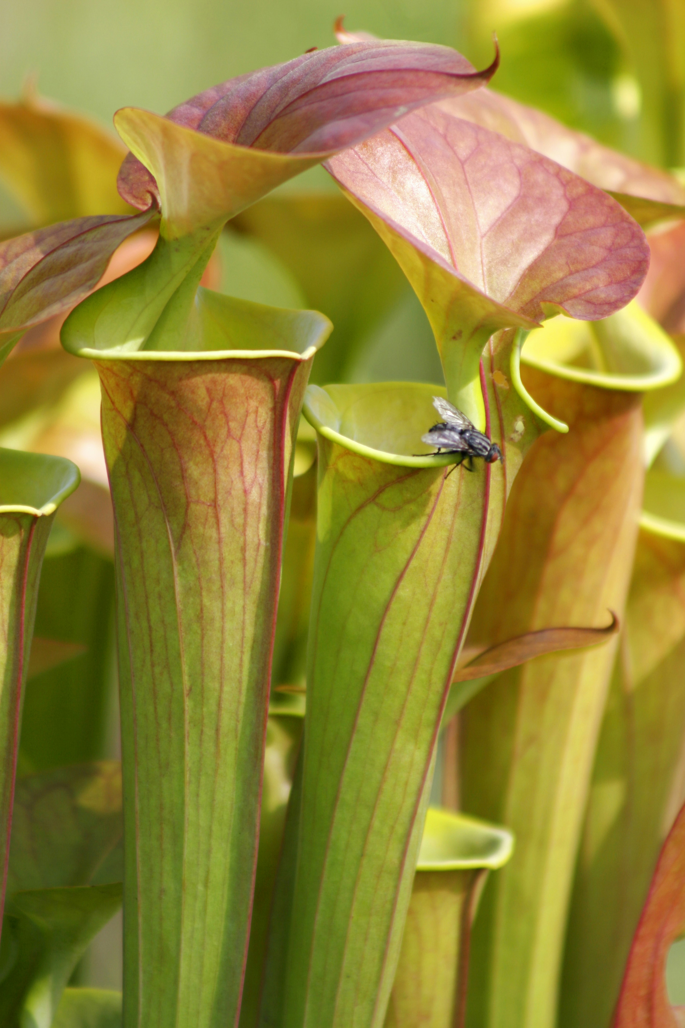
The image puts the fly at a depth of 0.139 meters.
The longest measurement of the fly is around 0.010 meters.
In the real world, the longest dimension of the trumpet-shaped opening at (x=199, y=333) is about 0.036 meters.
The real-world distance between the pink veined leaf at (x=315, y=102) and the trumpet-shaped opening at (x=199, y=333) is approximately 0.040 meters.
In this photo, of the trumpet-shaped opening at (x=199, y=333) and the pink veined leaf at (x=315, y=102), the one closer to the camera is the pink veined leaf.
